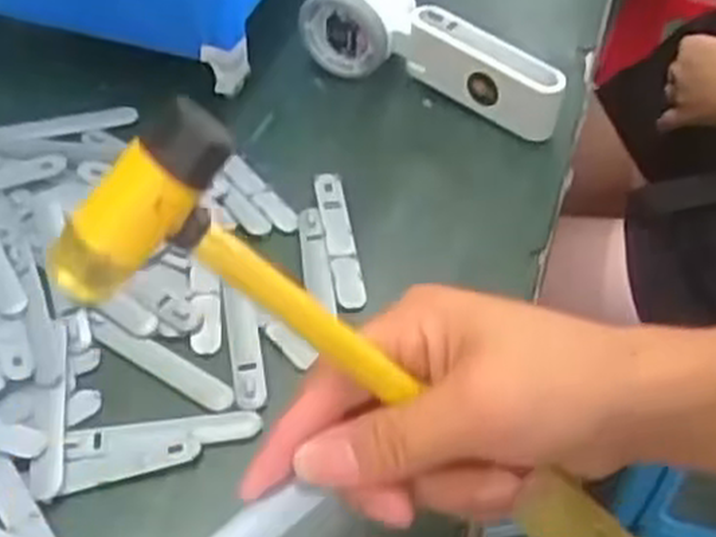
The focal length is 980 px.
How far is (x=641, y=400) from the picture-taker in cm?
33.1

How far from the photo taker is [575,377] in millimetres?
326

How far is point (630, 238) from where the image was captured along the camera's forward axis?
0.77 m

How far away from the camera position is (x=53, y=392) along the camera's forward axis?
0.45 metres

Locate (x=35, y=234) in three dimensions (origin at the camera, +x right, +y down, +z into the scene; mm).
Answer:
(-167, -18, 511)

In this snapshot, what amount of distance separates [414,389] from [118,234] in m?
0.11

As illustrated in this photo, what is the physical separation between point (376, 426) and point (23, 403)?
19.7 cm

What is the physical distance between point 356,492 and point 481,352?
0.06 meters

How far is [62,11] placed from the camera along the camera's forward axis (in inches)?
23.28

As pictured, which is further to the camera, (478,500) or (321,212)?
(321,212)

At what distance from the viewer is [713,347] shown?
350 millimetres

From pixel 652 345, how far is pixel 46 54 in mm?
430

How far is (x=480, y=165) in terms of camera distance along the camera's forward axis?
569 mm

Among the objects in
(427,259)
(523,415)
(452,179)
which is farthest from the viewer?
(452,179)

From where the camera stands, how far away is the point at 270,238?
52.0cm

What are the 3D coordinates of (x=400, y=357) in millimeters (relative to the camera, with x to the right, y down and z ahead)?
(15, 30, 331)

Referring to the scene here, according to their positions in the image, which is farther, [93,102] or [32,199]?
[93,102]

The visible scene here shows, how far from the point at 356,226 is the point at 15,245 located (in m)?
0.18

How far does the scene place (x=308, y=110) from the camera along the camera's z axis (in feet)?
1.98

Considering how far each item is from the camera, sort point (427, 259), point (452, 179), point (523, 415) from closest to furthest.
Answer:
point (523, 415), point (427, 259), point (452, 179)

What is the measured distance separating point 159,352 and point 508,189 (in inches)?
8.50

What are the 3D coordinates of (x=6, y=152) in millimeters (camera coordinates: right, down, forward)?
(-198, -65, 554)

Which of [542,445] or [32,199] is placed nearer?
[542,445]
